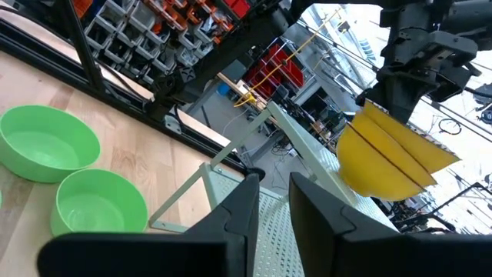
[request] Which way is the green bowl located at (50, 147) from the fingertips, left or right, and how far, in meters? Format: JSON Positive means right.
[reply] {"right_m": -0.311}
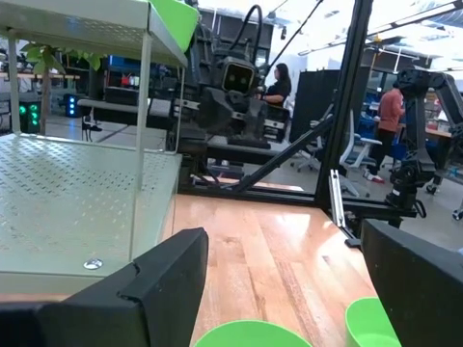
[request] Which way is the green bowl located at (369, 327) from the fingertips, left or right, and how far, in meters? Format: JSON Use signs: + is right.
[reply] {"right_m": 0.129}
